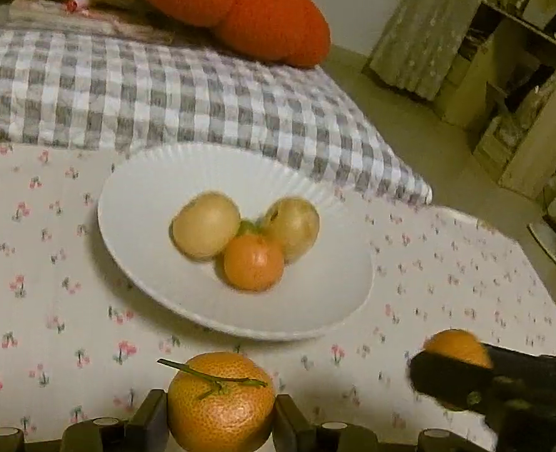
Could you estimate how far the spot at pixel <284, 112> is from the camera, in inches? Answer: 19.6 in, roughly.
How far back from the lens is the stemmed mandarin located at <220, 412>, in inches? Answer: It's about 5.1 in away.
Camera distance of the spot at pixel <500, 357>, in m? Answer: It's roughly 0.200 m from the lens.
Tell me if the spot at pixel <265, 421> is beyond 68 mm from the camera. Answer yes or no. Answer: Yes.
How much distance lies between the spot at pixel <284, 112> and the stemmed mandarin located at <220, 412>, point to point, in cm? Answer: Around 41.1 cm, point to point.
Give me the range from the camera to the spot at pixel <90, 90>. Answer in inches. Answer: Somewhere near 15.9 in.
